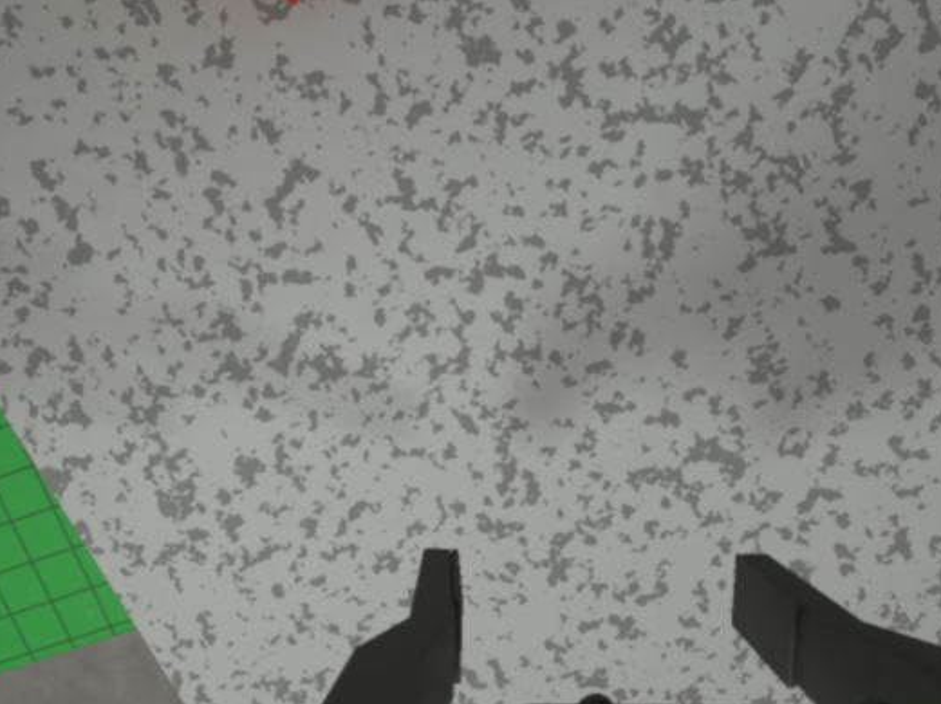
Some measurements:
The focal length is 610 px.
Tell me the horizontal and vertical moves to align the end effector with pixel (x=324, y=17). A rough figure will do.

69 mm to the left; 147 mm up.

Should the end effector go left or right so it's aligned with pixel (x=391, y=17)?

Left.

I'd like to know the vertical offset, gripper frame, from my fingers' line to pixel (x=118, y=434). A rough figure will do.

19 mm up.

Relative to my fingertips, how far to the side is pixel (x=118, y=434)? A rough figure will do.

141 mm to the left.

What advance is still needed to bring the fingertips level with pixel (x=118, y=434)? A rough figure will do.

69 mm.

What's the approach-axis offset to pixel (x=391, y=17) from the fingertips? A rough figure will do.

56 mm.

